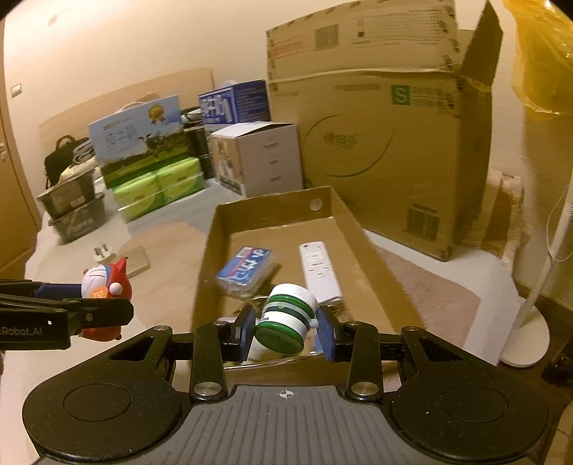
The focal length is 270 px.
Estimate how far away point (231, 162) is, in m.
0.468
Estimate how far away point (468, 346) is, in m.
0.238
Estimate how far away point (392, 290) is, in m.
0.271
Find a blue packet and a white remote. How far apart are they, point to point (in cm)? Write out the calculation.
Blue packet: pixel (245, 266), depth: about 36.0 cm
White remote: pixel (319, 272), depth: about 35.4 cm
Offset across the image: about 9.9 cm
Depth offset = 36.0 - 35.4 = 0.6 cm
Straight-line distance = sqrt(offset across the image^2 + depth offset^2) = sqrt(9.9^2 + 0.6^2) = 9.9 cm
